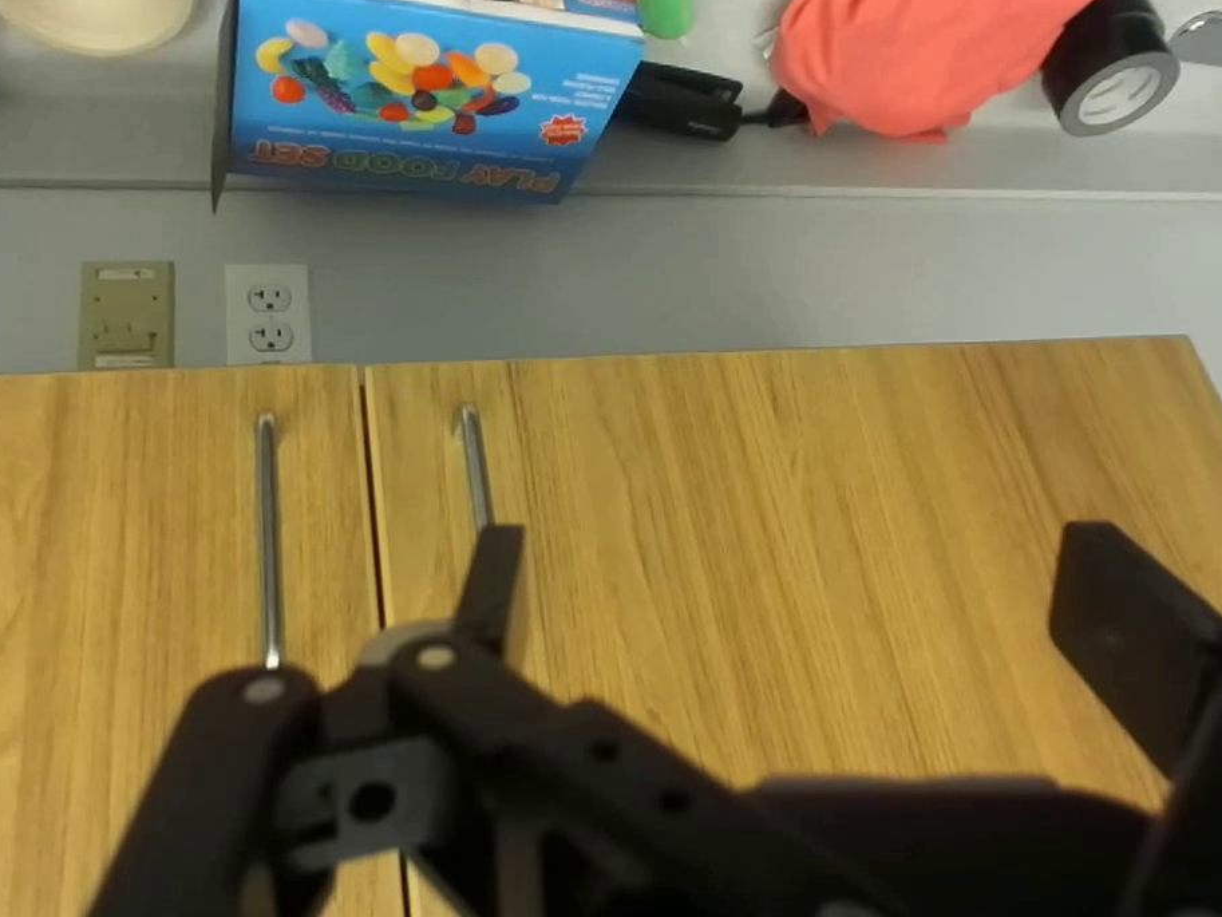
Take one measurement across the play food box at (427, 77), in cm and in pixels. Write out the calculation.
Real span ≈ 28.8 cm
Endpoints: (222, 77), (629, 77)
Span in pixels = 629 − 222 = 407 px
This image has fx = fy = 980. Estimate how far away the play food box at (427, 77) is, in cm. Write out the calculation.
Distance = focal length × real span / span in pixels = 980 × 28.8 / 407 = 69.3 cm
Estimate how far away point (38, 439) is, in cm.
37.7
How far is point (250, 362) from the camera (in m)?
0.799
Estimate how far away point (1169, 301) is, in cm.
106.9
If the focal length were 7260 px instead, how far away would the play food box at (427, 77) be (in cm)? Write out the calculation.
Distance = focal length × real span / span in pixels = 7260 × 28.8 / 407 = 513.7 cm
